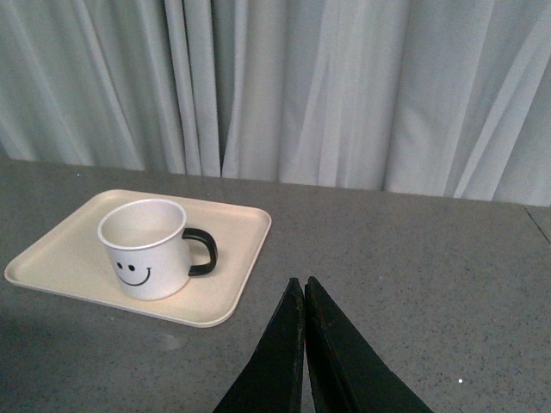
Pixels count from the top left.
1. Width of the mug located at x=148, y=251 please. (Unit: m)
Somewhere near 0.097 meters.
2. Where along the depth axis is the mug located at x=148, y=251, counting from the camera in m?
It's about 0.352 meters away.
